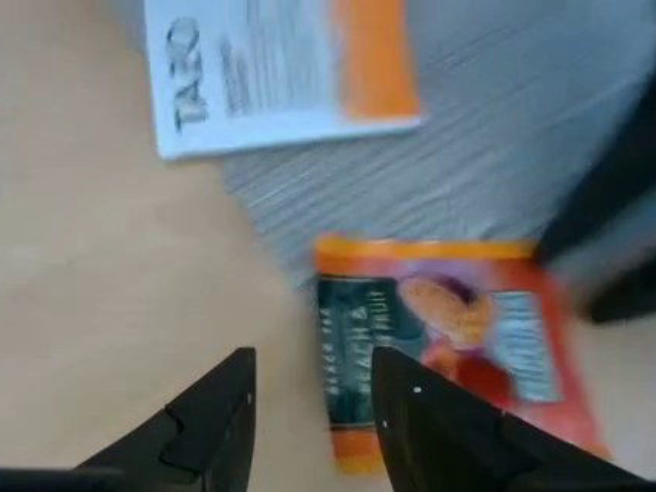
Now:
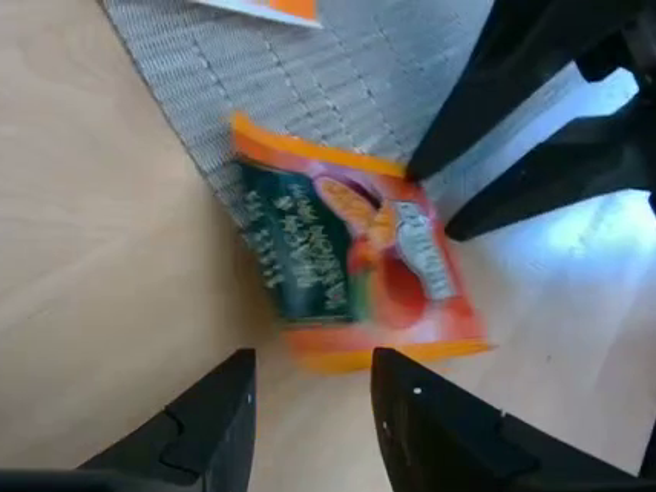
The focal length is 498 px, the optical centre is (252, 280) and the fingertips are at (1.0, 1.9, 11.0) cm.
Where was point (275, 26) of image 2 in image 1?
[368, 138]
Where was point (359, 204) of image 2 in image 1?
[447, 303]
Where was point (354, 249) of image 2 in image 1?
[429, 352]
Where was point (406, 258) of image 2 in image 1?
[495, 358]
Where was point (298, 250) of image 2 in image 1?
[366, 357]
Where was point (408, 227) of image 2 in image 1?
[507, 323]
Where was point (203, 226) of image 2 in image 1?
[288, 339]
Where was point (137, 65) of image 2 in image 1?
[242, 208]
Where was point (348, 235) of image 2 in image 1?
[426, 338]
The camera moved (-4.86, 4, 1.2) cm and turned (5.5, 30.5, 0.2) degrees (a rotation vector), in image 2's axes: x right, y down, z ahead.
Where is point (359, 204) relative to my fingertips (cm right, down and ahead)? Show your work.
In image 1: (447, 303)
Lens distortion: small
Without the rotation = (447, 303) rotated by (-5.5, -30.5, -0.2) degrees = (173, 349)
Disparity in x = 173 - 359 = -186 px
Pixels from centre = 173 - 252 = -79 px
Depth = (focal length * move right - pixels from centre * move ahead) / disparity = (498 * (-4.86) - (-79) * 1.2) / (-186) = (-2420.28 - (-94.8)) / (-186) = -2325.48 / (-186) = 12.5 cm
Right of the camera = (x - centre x) * depth / focal length = (359 - 252) * 12.5 / 498 = 2.7 cm
Down from the camera = (y - centre y) * depth / focal length = (204 - 280) * 12.5 / 498 = -1.9 cm
From the fingertips = (right, down, depth) - fingertips = (2.7, -1.9, 12.5) - (1.0, 1.9, 11.0) = (1.7, -3.8, 1.5) cm
If I closed now, would that point be between the fingertips? no
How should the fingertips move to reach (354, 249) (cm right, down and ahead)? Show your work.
In image 1: (429, 352)
Lens distortion: small
Without the rotation = (429, 352) rotated by (-5.5, -30.5, -0.2) degrees = (157, 399)
Disparity in x = 157 - 354 = -197 px
Pixels from centre = 157 - 252 = -95 px
Depth = (focal length * move right - pixels from centre * move ahead) / disparity = (498 * (-4.86) - (-95) * 1.2) / (-197) = (-2420.28 - (-114)) / (-197) = -2306.28 / (-197) = 11.7 cm
Right of the camera = (x - centre x) * depth / focal length = (354 - 252) * 11.7 / 498 = 2.4 cm
Down from the camera = (y - centre y) * depth / focal length = (249 - 280) * 11.7 / 498 = -0.7 cm
From the fingertips = (right, down, depth) - fingertips = (2.4, -0.7, 11.7) - (1.0, 1.9, 11.0) = (1.4, -2.6, 0.7) cm
If I closed now, would that point be between the fingertips? no
